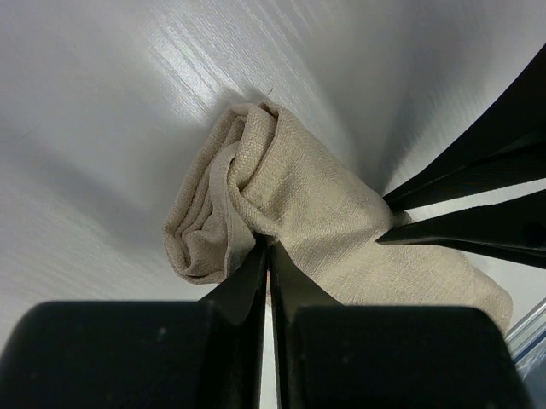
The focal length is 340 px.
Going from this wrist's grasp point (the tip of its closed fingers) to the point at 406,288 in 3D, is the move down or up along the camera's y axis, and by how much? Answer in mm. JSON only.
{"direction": "down", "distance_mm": 31}

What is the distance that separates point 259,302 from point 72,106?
8.9 cm

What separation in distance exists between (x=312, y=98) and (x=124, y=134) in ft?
0.247

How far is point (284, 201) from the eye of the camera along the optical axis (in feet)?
0.451

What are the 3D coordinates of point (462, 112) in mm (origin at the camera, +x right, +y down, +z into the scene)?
(101, -50, 177)

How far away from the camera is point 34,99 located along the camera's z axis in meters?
0.104

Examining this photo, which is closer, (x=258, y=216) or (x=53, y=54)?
(x=53, y=54)

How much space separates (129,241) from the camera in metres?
0.138

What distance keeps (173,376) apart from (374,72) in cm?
14.7

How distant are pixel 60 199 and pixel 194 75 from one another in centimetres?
6.6

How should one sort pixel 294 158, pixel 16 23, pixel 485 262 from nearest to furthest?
pixel 16 23 < pixel 294 158 < pixel 485 262

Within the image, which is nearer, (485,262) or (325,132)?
(325,132)

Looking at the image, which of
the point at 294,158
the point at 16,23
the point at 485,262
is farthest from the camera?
the point at 485,262

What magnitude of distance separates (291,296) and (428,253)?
0.460 ft

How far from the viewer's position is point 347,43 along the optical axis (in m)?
0.135

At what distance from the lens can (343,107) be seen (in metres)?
0.148

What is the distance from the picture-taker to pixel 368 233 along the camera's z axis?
0.536 feet

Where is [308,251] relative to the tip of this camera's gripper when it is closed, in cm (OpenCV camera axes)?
(2.0, 0.3, 0.8)

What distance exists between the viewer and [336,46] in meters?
0.134

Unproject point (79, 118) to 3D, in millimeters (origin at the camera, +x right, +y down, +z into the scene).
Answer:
(-65, -29, 111)

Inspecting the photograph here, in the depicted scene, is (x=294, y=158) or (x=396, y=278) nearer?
(x=294, y=158)

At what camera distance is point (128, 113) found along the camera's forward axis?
0.116 metres

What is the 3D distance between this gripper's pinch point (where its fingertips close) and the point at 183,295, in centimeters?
4.8

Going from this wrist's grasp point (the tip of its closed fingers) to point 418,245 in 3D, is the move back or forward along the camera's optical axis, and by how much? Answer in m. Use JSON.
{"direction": "forward", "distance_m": 0.041}

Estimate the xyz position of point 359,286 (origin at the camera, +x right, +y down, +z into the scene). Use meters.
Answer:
(0.048, 0.045, 0.189)

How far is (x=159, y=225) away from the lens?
0.459ft

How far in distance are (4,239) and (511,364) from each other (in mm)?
148
